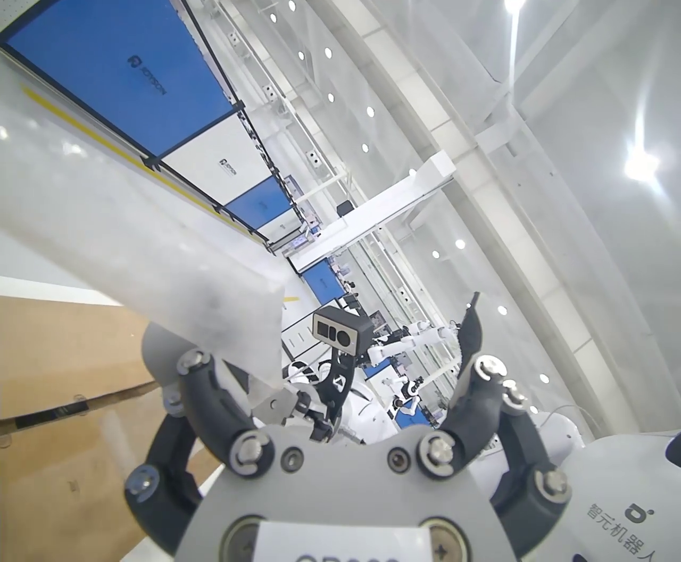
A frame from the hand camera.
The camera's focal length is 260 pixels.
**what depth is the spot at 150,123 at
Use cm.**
Maybe 209.0 cm.

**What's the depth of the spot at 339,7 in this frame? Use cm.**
Around 578.8 cm.

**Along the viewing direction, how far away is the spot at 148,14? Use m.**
It's 1.444 m away.

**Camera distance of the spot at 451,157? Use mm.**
6155 mm or so.

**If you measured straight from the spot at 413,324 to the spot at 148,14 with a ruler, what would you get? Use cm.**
It comes to 301.1 cm.

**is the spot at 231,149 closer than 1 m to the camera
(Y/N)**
N

